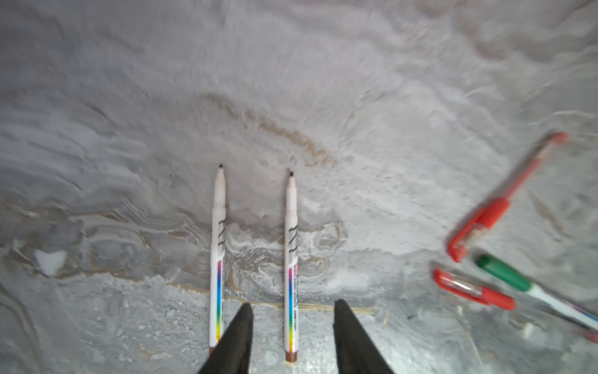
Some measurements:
Query: Estimate the camera's range to pixel (319,72). Tell me briefly.
Result: 184 mm, roughly.
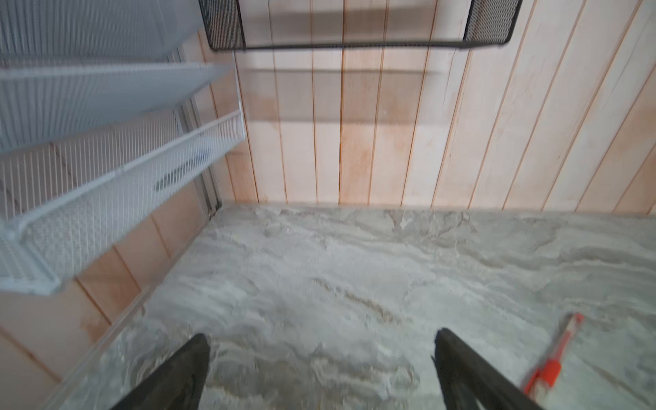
Query: Estimate the camera's range to pixel (288,329). Tell me briefly.
Result: 264 mm, roughly.
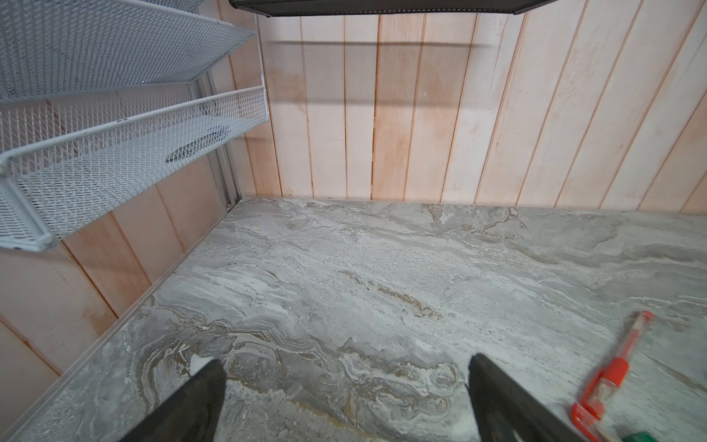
Query: Estimate the camera's range to pixel (183,53). Tell me briefly.
Result: 282 mm, roughly.
